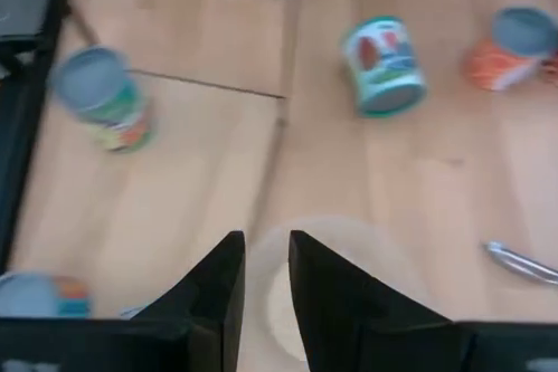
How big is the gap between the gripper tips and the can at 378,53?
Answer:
Looks like 12.6 inches.
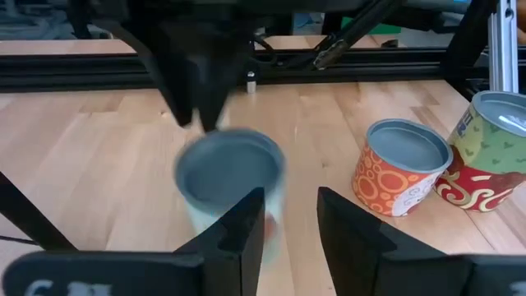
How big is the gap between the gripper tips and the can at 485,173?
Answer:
Looks like 7.4 inches.
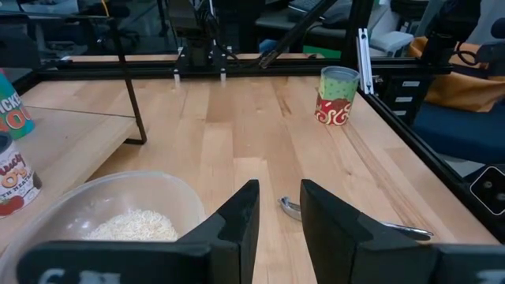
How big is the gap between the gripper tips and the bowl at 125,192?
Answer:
Looks like 8.8 inches.
